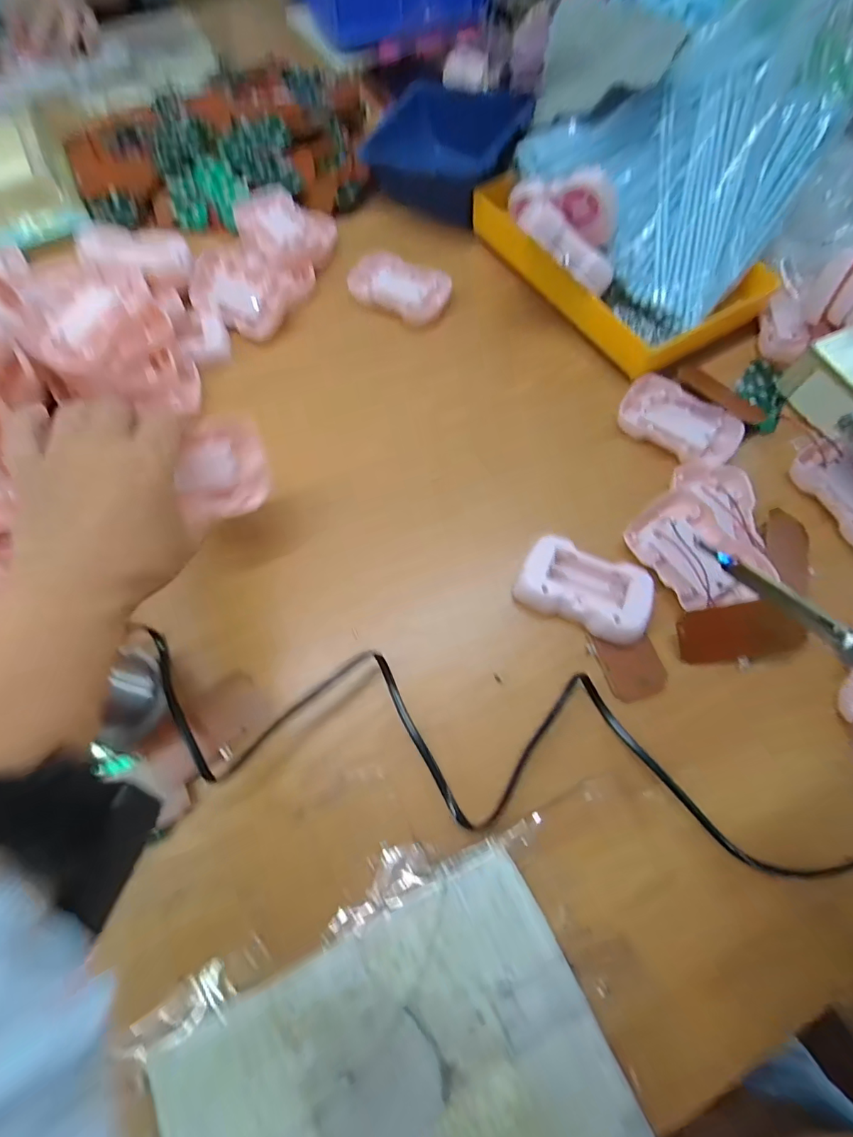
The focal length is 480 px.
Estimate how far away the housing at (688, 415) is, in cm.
37.5
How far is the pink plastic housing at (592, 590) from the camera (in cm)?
32.1
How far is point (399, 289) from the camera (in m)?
0.430
